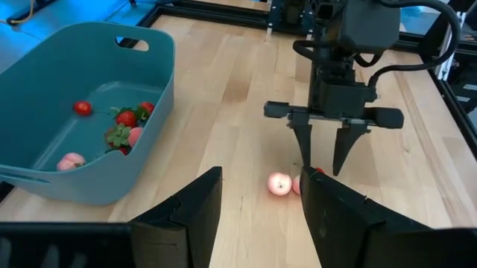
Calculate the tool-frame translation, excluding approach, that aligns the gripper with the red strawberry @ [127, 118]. Left 19.4cm, down 5.0cm
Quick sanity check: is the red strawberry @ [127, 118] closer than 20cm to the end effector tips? No
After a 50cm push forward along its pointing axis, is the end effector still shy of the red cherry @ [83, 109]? No
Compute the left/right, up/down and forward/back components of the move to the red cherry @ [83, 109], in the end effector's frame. Left 27.7cm, down 3.9cm, forward 30.0cm
